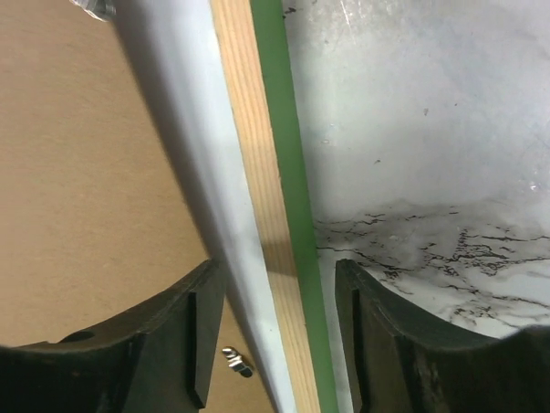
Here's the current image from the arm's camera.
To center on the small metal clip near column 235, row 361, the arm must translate left.
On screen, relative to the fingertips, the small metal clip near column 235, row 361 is lower.
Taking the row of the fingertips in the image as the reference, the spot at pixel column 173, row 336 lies below it.
